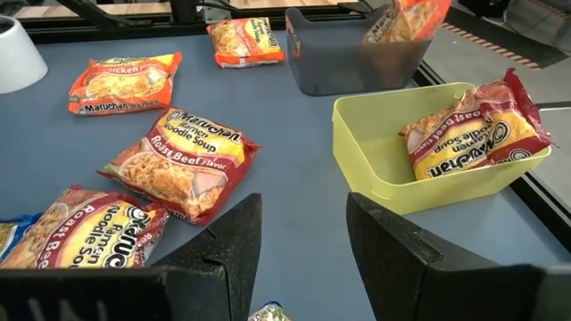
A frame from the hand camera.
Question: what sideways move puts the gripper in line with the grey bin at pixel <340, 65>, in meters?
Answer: Right by 0.063 meters

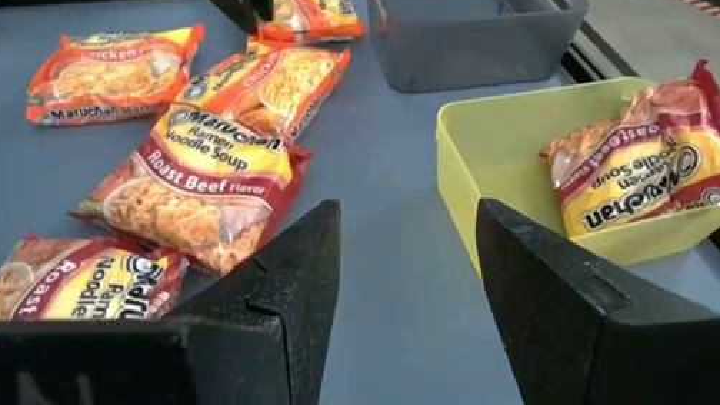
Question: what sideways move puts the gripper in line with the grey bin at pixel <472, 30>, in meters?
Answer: Right by 0.069 meters

